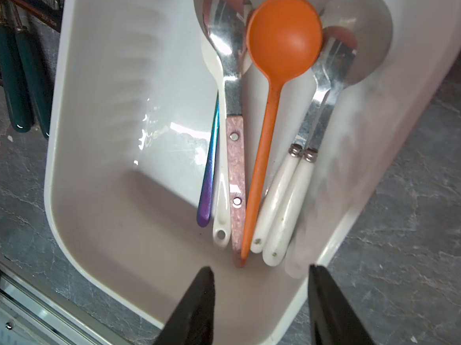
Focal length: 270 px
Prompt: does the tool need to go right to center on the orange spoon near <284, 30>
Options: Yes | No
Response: Yes

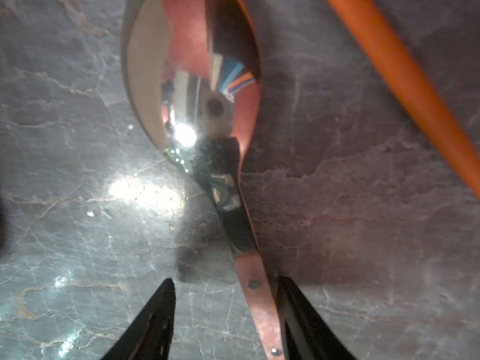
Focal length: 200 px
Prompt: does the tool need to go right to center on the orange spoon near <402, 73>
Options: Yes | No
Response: Yes

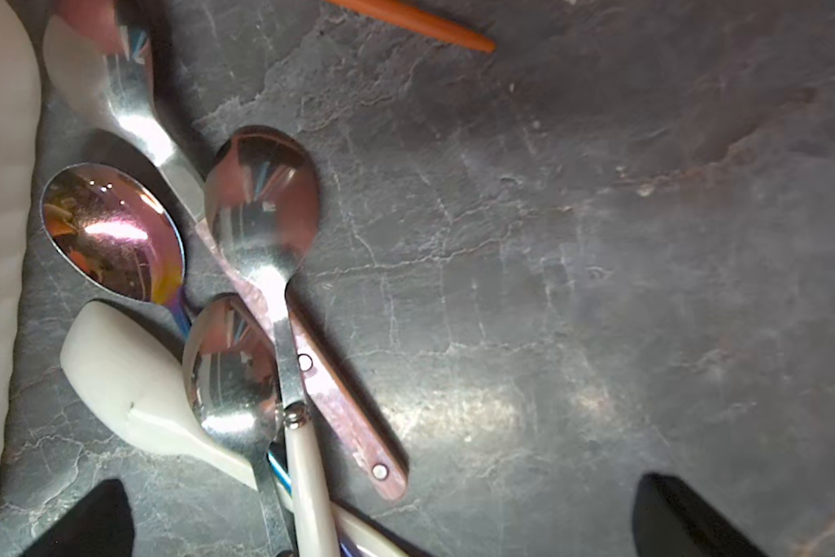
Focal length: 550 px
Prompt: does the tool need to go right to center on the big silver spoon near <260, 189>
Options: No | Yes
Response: No

